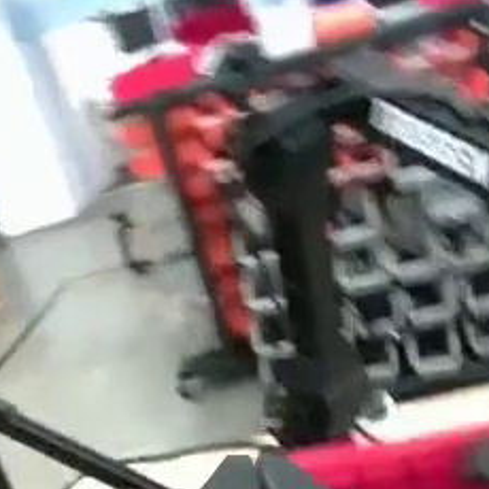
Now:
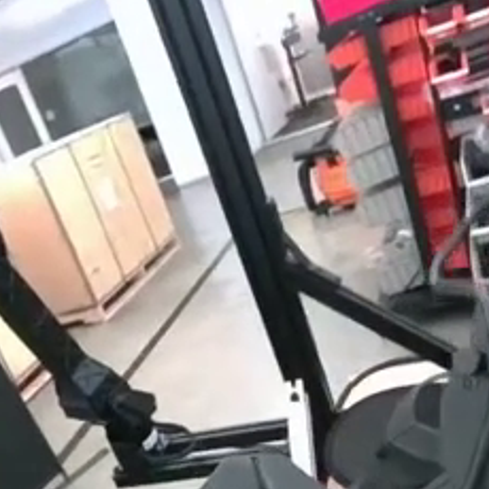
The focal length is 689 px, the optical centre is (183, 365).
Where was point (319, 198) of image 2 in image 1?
[140, 258]
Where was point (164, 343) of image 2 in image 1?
out of view
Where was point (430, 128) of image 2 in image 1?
[213, 207]
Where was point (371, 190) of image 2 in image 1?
[175, 256]
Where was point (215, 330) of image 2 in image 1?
[33, 390]
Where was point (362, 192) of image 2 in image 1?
[169, 257]
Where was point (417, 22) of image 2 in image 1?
[194, 112]
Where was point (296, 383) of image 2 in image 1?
out of view
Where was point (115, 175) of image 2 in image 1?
out of view
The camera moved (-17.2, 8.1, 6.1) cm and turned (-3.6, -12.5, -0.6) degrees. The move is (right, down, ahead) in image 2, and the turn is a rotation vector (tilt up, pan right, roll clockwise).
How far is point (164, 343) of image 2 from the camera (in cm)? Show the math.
In image 1: out of view, so can't triangulate
Estimated depth ≈ 369.9 cm
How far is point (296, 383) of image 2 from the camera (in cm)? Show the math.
In image 1: out of view, so can't triangulate
Estimated depth ≈ 72.6 cm
